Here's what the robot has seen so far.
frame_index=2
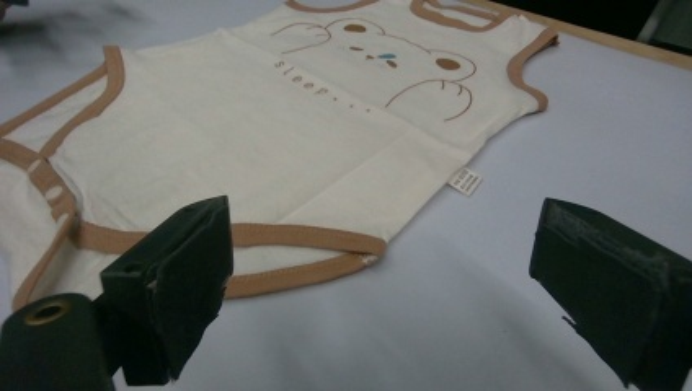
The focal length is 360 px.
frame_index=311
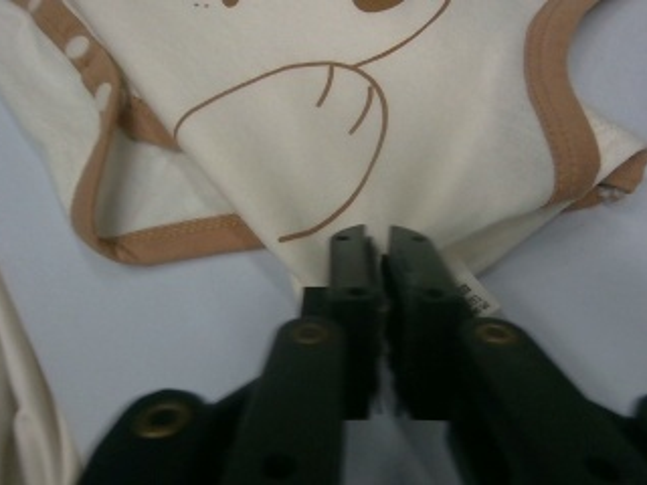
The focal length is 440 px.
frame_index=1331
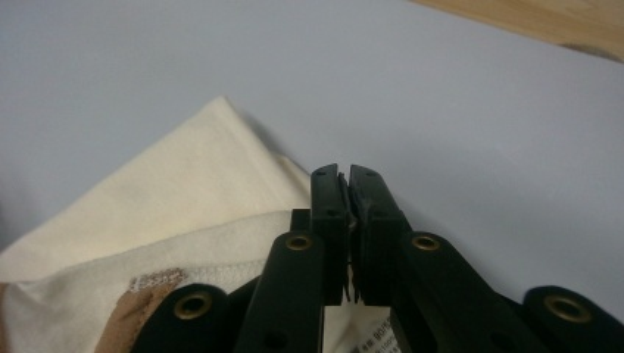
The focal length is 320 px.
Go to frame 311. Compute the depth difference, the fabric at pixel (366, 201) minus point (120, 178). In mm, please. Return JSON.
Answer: {"estimate_mm": -28}
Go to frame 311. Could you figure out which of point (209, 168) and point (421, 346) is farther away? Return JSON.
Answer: {"estimate": "point (209, 168)"}
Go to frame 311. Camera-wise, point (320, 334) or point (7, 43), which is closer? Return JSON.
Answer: {"estimate": "point (320, 334)"}
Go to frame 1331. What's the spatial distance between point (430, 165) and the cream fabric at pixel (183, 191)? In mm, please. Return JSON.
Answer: {"estimate_mm": 118}
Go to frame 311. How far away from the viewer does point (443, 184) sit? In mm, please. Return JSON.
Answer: {"estimate_mm": 98}
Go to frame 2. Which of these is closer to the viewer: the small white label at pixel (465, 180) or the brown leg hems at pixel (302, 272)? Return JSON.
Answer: {"estimate": "brown leg hems"}
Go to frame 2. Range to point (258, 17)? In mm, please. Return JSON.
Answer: {"estimate_mm": 381}
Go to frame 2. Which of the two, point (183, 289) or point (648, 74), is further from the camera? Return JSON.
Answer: {"estimate": "point (648, 74)"}
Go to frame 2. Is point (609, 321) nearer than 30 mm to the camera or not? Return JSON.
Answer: {"estimate": false}
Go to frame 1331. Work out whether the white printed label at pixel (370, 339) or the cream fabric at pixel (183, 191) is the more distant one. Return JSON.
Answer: {"estimate": "cream fabric"}
